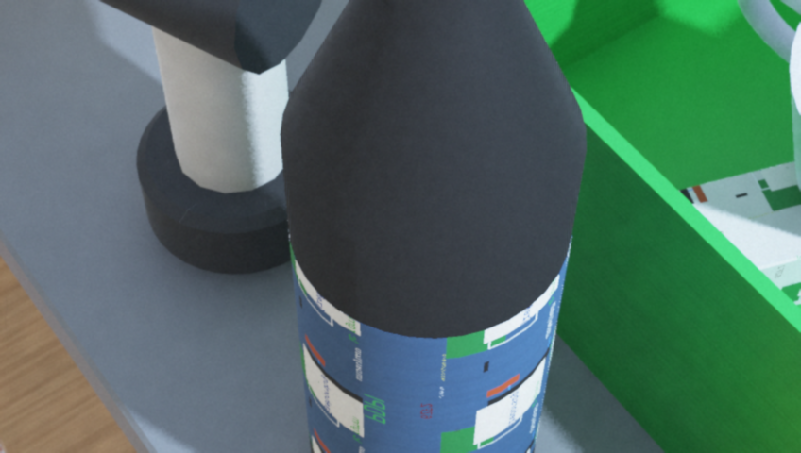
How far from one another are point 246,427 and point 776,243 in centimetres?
20.1

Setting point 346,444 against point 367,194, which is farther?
point 346,444

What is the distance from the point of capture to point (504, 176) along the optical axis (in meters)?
0.332

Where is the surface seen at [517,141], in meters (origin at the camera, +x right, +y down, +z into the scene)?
(0.026, -0.019, 0.330)

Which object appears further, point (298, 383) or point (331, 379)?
point (298, 383)

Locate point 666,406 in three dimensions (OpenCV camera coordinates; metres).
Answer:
(0.091, 0.061, 0.497)

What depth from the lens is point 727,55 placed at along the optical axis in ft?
2.041

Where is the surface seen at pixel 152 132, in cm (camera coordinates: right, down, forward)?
(-9.4, -3.6, 55.5)

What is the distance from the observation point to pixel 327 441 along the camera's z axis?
1.462ft

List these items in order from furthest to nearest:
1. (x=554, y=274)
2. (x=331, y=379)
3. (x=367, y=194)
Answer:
(x=331, y=379)
(x=554, y=274)
(x=367, y=194)

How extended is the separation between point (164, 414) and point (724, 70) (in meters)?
0.275

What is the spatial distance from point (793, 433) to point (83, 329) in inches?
10.29

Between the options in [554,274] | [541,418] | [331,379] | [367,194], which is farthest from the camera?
[541,418]

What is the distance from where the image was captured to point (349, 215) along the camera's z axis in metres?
0.340

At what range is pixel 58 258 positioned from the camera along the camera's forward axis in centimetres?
56.4

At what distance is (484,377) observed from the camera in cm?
39.0

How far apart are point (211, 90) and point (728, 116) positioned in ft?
0.749

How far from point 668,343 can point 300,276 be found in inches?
5.77

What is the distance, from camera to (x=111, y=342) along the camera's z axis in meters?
0.542

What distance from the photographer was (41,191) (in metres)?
0.582

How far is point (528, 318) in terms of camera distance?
1.242 feet

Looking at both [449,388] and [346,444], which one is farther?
[346,444]

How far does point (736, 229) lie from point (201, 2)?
0.211m
